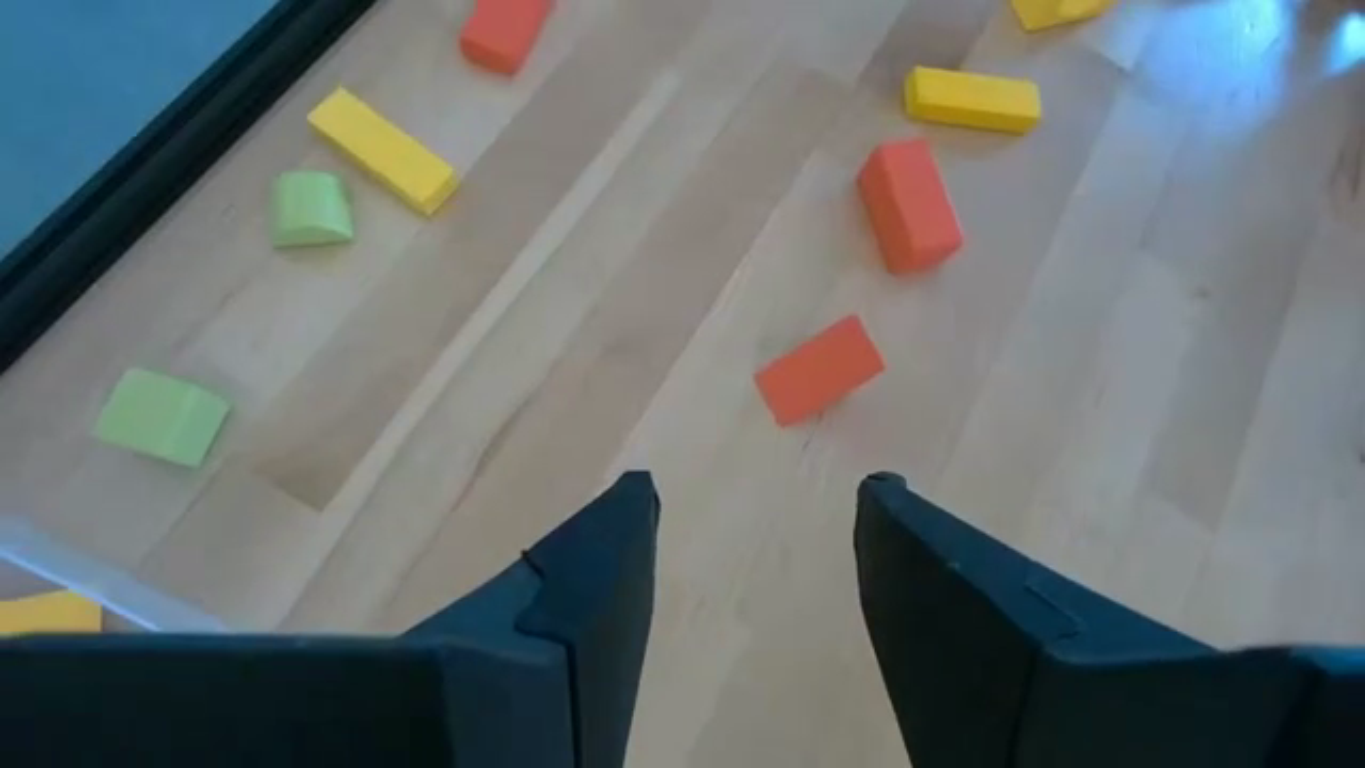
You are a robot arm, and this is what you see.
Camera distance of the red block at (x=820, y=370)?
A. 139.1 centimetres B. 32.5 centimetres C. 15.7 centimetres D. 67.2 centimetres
B
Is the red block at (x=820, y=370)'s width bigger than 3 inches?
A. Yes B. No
B
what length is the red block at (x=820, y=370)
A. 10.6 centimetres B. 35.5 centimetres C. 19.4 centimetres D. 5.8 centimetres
D
